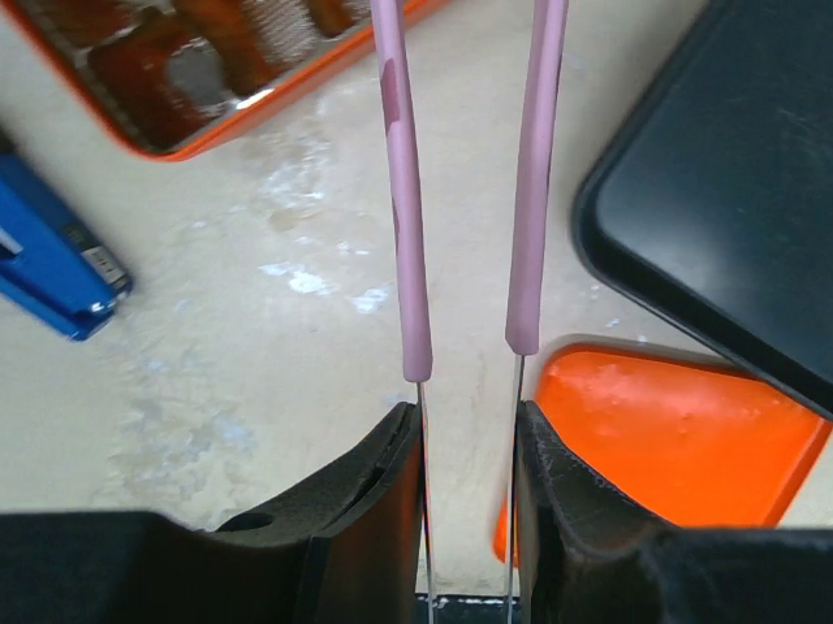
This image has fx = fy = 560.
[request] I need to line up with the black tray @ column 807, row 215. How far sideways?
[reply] Right by 16.9 cm.
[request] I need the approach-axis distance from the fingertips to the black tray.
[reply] 15.5 cm.
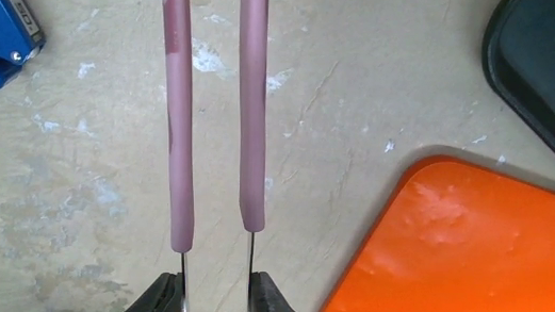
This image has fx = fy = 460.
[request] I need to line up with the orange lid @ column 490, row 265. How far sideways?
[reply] Right by 18.8 cm.
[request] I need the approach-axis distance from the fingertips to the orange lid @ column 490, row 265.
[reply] 10.8 cm.
